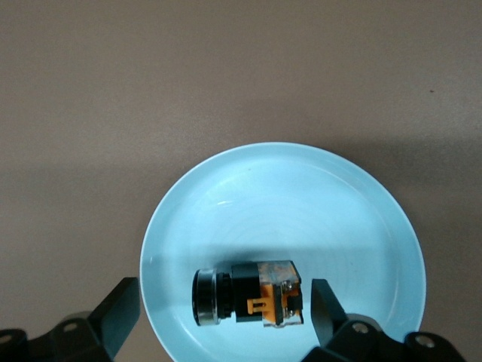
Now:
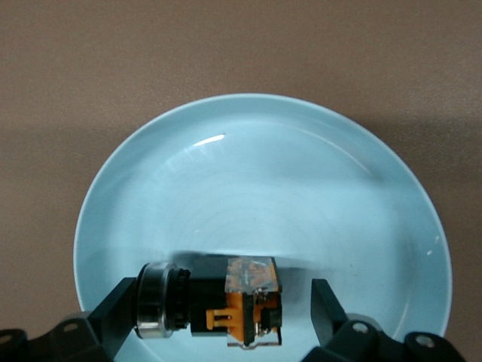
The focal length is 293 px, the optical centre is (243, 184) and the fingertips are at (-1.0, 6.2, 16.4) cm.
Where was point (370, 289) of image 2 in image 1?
[367, 281]
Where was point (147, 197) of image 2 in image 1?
[193, 219]
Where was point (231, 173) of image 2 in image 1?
[256, 198]
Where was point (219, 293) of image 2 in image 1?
[255, 287]
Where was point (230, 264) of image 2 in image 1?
[260, 267]
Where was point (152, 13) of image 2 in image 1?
[192, 86]
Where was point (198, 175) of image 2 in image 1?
[231, 201]
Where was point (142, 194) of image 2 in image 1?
[189, 217]
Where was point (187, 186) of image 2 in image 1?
[222, 210]
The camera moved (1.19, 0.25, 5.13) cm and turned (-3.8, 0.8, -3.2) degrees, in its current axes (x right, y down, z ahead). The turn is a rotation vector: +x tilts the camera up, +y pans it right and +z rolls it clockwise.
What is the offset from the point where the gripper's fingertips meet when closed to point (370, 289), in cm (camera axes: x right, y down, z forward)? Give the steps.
Same point in image 1: (367, 281)
Lens distortion: small
Without the rotation = (367, 281) rotated by (3.8, -0.8, 3.2) degrees = (355, 266)
Shift in y = 266 - 289 = -23 px
Pixels from centre = 266 - 184 = 82 px
Depth = (focal length * move down - pixels from centre * move ahead) / shift = (293 * 0.25 - 82 * 5.13) / (-23) = (73.25 - 420.66) / (-23) = -347.41 / (-23) = 15.1 cm
Right of the camera = (x - centre x) * depth / focal length = (370 - 243) * 15.1 / 293 = 6.5 cm
Down from the camera = (y - centre y) * depth / focal length = (289 - 184) * 15.1 / 293 = 5.4 cm
From the fingertips = (right, down, depth) - fingertips = (6.5, 5.4, 15.1) - (-1.0, 6.2, 16.4) = (7.5, -0.8, -1.3) cm
Would closing now pinch that exact spot? no
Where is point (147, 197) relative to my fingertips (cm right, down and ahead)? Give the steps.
Same point in image 1: (193, 219)
Lens distortion: small
Without the rotation = (193, 219) rotated by (3.8, -0.8, 3.2) degrees = (188, 197)
Shift in x = 188 - 147 = 41 px
Pixels from centre = 188 - 243 = -55 px
Depth = (focal length * move right - pixels from centre * move ahead) / shift = (293 * 1.19 - (-55) * 5.13) / 41 = (348.67 - (-282.15)) / 41 = 630.82 / 41 = 15.4 cm
Right of the camera = (x - centre x) * depth / focal length = (147 - 243) * 15.4 / 293 = -5.0 cm
Down from the camera = (y - centre y) * depth / focal length = (197 - 184) * 15.4 / 293 = 0.7 cm
From the fingertips = (right, down, depth) - fingertips = (-5.0, 0.7, 15.4) - (-1.0, 6.2, 16.4) = (-4.0, -5.5, -1.0) cm
Would closing now pinch that exact spot? no
